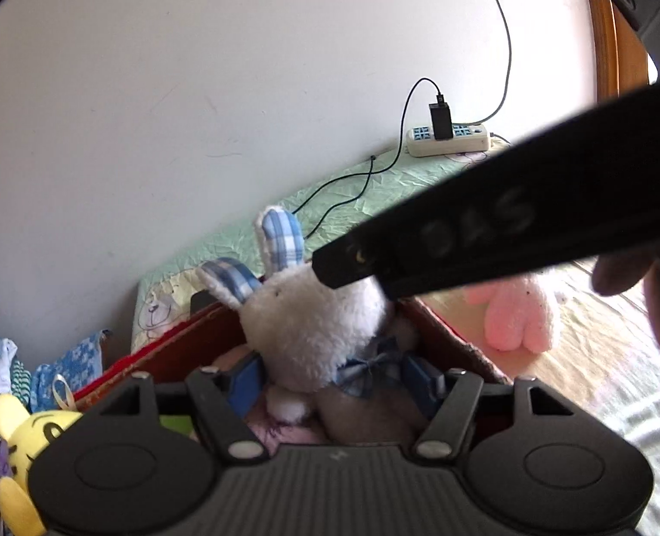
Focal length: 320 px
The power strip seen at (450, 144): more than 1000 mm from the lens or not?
No.
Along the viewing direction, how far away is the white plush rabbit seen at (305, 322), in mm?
136 mm.
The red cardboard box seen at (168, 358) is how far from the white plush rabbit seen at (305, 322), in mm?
117 mm.
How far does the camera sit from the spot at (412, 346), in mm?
156 mm.
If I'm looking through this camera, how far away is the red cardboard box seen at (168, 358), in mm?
189 mm.
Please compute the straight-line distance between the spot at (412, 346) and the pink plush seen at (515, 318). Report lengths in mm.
135 mm.
